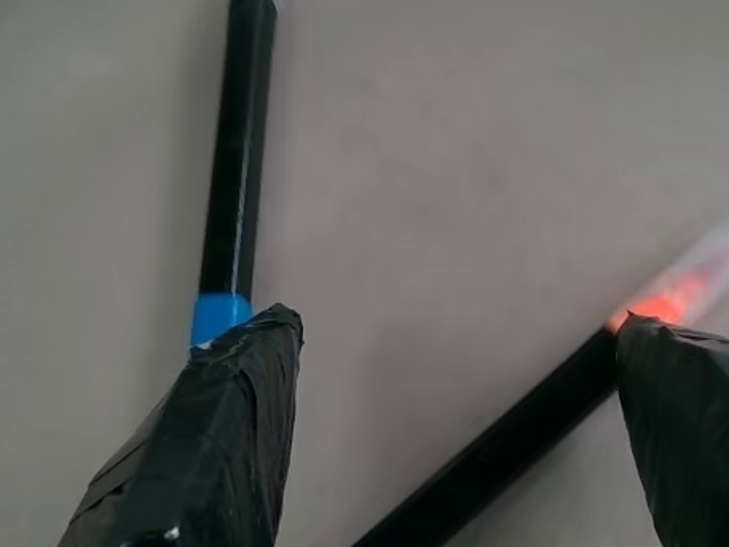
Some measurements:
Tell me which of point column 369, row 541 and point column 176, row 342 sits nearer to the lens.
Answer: Point column 369, row 541
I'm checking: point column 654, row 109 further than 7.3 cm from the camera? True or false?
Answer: True
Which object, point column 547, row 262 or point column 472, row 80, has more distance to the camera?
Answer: Point column 472, row 80
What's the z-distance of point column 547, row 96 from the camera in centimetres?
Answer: 14.2 cm
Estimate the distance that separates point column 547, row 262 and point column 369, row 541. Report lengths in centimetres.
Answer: 6.3 cm
